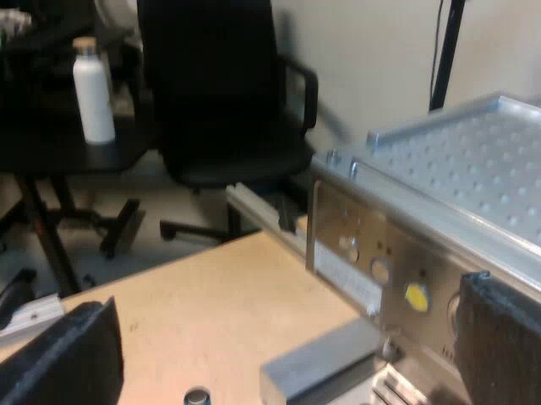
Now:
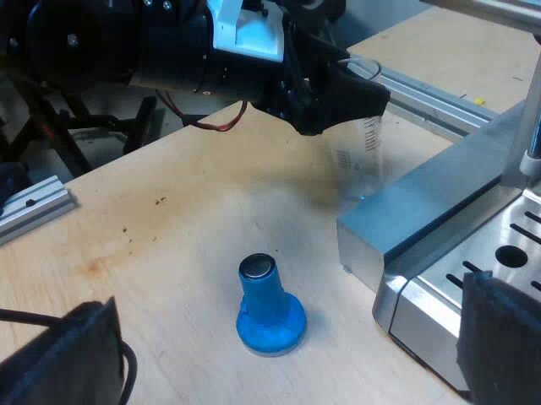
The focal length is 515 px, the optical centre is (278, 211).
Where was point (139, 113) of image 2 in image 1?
[121, 212]
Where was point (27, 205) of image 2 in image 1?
[31, 318]
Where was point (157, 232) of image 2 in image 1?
[128, 353]
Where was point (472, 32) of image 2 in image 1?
hidden
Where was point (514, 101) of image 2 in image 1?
hidden
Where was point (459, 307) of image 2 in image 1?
out of view
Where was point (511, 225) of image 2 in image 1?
[374, 390]
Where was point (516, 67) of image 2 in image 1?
hidden
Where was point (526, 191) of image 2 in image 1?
[388, 365]
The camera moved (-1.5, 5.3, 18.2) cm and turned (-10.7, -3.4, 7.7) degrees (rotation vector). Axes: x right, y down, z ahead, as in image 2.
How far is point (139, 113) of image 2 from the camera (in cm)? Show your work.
Match in image 1: (121, 212)
Lens distortion: small
Without the rotation = (121, 212) rotated by (10.7, 3.4, -7.7) degrees = (147, 135)
Parallax in y = 135 - 113 = 22 px
Pixels from centre = 135 - 211 = -76 px
Depth = (focal length * move down - pixels from centre * move ahead) / parallax = (515 * 5.3 - (-76) * 18.2) / 22 = (2729.5 - (-1383.2)) / 22 = 4112.7 / 22 = 186.9 cm
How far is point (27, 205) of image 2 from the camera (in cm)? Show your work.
Match in image 1: (31, 318)
Lens distortion: small
Without the rotation = (31, 318) rotated by (10.7, 3.4, -7.7) degrees = (83, 247)
Parallax in x = 83 - 27 = 56 px
Pixels from centre = 83 - 278 = -195 px
Depth = (focal length * move right - pixels from centre * move ahead) / parallax = (515 * (-1.5) - (-195) * 18.2) / 56 = (-772.5 - (-3549)) / 56 = 2776.5 / 56 = 49.6 cm
